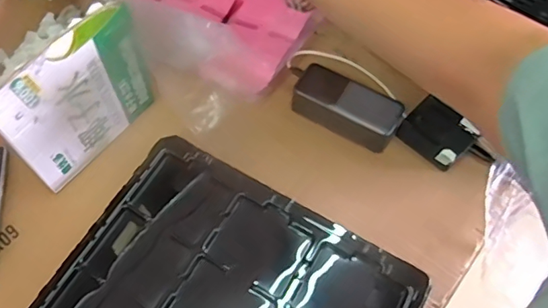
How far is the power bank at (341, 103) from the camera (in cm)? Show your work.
Edges: (297, 81), (396, 130)
True size ≈ 14.2 cm
Apparent size = √((396 - 297)² + (130 - 81)²) = 110 px
Focal length ≈ 500 px
Depth = focal length · true size / apparent size = 500 · 14.2 / 110 = 64.5 cm
